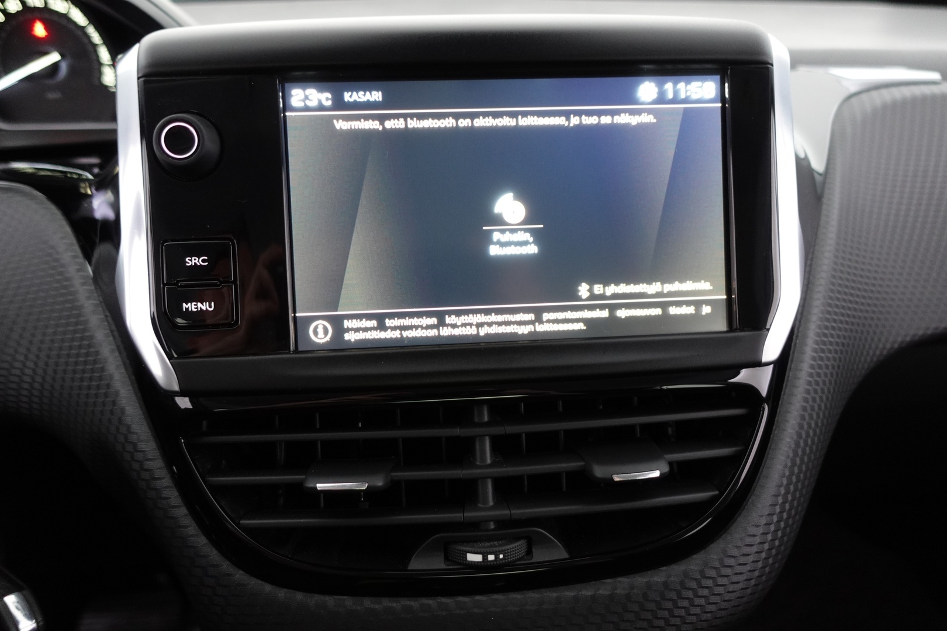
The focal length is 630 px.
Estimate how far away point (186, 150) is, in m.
0.20
